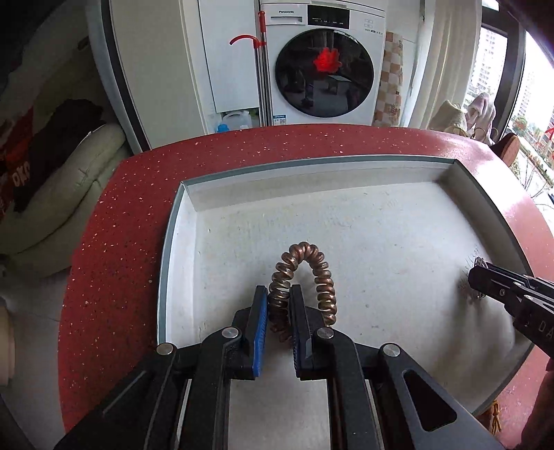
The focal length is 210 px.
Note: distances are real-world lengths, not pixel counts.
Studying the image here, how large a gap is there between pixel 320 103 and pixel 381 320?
1.096 meters

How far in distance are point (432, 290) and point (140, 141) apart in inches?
39.35

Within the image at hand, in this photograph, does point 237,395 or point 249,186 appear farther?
point 249,186

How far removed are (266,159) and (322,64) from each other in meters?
0.909

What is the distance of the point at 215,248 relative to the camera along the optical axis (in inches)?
6.15

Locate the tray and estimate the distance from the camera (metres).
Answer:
[180, 222], 0.145 metres

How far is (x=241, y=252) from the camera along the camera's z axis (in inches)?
6.01

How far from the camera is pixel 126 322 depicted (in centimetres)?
12.4

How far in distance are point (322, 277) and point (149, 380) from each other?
98 millimetres

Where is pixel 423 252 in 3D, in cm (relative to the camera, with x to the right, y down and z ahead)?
(11.6, 1.3, 14.3)

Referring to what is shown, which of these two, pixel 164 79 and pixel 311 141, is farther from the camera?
pixel 164 79

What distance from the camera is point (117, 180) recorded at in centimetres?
23.0

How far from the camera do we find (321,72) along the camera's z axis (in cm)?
77.9

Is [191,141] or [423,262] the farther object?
[191,141]

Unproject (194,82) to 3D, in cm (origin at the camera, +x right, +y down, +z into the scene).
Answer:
(-29.4, -53.4, 55.3)

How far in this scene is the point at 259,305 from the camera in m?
0.097

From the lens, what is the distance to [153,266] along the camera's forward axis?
0.152 m

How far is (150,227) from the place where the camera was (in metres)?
0.177

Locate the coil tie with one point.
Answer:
[305, 277]
